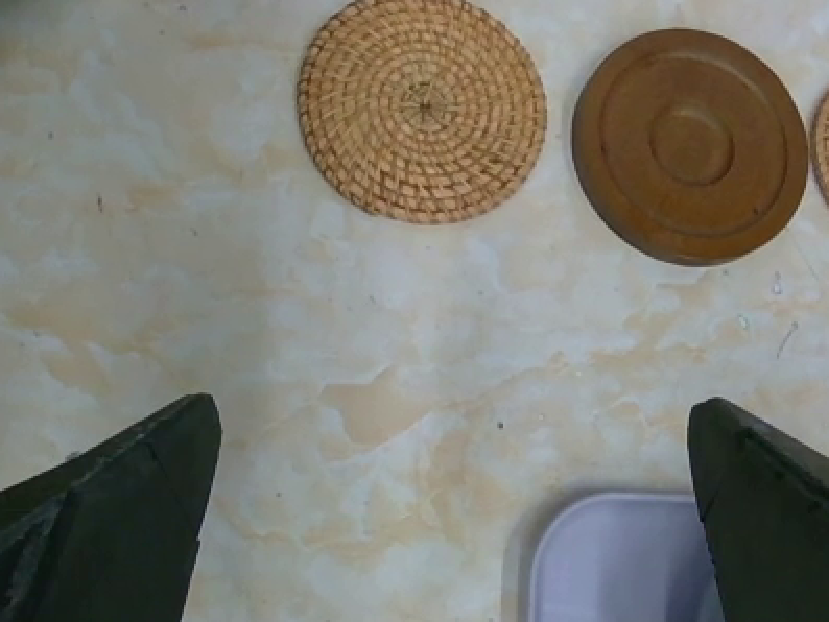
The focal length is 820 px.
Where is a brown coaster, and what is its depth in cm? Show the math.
Position in the image: (422, 99)
Edge pixels: (299, 107), (546, 107)
Span in the image = 546 - 299 = 247 px
Actual span: about 10.6 cm
Depth = focal length * actual span / span in the image = 820 * 10.6 / 247 = 35.2 cm
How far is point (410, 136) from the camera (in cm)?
34.3
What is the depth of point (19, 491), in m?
0.10
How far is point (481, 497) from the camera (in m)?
0.32
